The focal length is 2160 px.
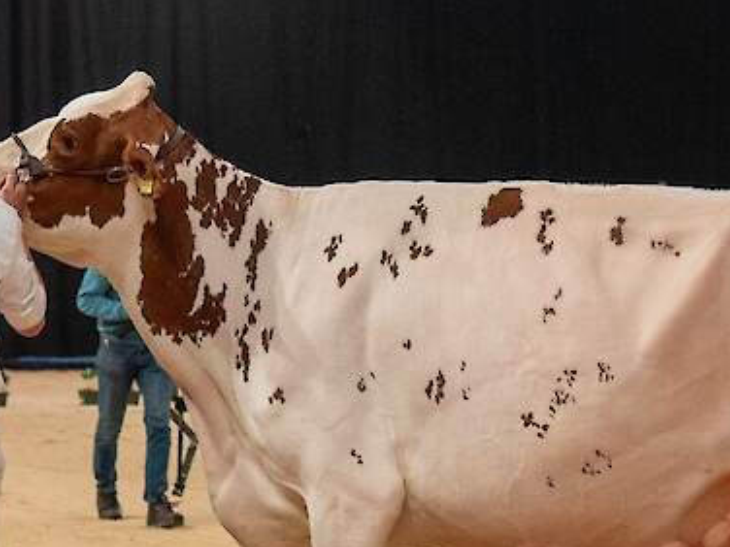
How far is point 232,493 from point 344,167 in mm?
20296

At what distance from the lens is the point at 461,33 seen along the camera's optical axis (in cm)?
2656

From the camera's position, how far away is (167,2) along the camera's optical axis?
24732 mm

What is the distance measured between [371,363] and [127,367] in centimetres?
604

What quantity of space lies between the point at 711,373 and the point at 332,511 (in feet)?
3.23

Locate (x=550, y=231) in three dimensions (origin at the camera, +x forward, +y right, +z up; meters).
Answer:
(5.41, 0.46, 0.10)

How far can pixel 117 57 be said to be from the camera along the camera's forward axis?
24497 mm

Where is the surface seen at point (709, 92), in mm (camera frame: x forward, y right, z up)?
(27741, 4395, 2315)

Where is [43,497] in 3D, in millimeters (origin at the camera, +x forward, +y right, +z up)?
(12232, -1835, -1280)

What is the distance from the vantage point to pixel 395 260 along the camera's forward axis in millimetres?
5500

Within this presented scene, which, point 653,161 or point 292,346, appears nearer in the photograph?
point 292,346

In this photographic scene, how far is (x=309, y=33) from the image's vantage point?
2565cm

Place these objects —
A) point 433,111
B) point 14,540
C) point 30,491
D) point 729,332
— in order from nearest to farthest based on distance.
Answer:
point 729,332, point 14,540, point 30,491, point 433,111

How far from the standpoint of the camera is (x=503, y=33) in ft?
87.9

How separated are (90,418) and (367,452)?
40.7ft

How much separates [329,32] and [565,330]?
2071cm

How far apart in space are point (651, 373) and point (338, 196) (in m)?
1.02

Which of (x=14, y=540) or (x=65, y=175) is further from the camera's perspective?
(x=14, y=540)

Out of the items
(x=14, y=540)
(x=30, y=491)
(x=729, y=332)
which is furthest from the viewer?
(x=30, y=491)

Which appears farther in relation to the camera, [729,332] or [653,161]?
[653,161]

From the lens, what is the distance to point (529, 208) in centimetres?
547

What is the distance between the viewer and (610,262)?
533 cm

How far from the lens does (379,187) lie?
18.7ft
